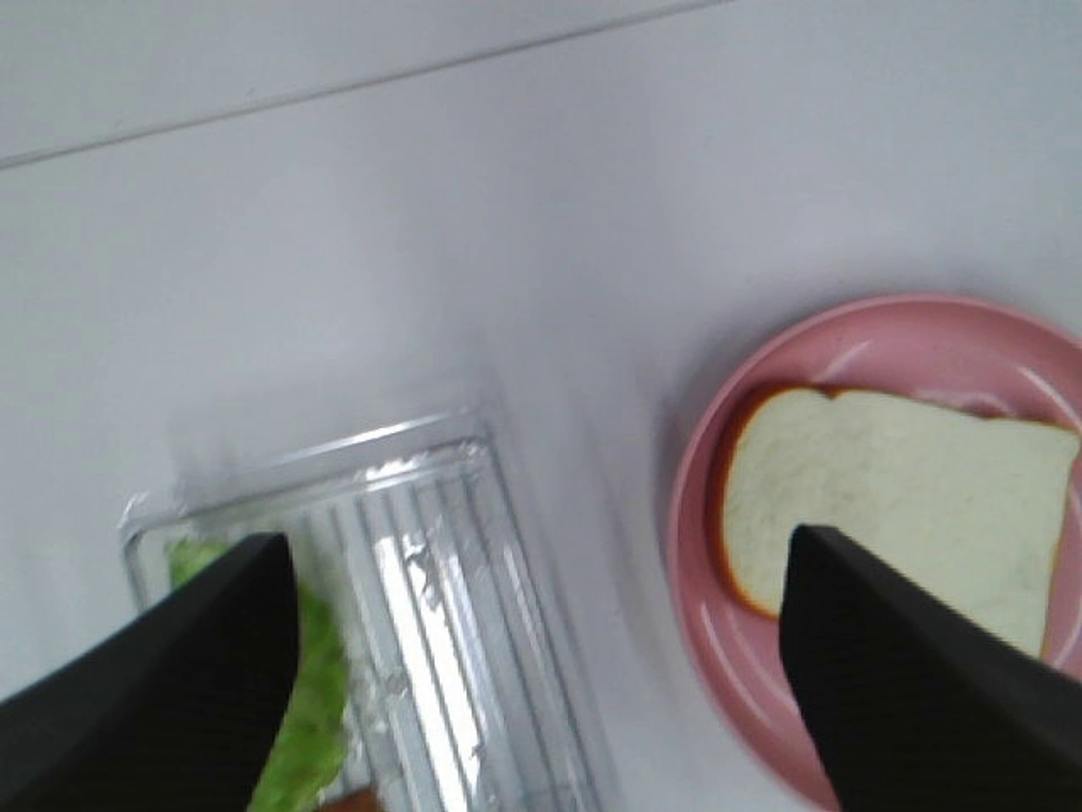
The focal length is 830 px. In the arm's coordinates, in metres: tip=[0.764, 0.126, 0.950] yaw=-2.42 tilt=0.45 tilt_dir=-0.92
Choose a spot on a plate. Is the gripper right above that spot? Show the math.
Plate: pixel (700, 543)
Where the gripper would land: (506, 491)
Error right in the picture: about 0.077 m
Error up in the picture: about -0.018 m
Picture right, in the arm's axes = (cos(yaw), sin(yaw)) = (cos(-2.42), sin(-2.42)) = (-0.751, -0.661)
Picture up, in the arm's axes = (-sin(yaw), cos(yaw)) = (0.661, -0.751)
Move = error right * picture right + error up * picture up = 0.077 * (-0.751, -0.661) + (-0.018) * (0.661, -0.751) = (-0.070, -0.037) m
Target = tip + move = (0.764, 0.126) + (-0.070, -0.037) = (0.694, 0.089) m
Length of the move = sqrt((-0.070)^2 + (-0.037)^2) = 0.079 m
Lined up (within 0.02 m)? 0.079 >= 0.02, so no
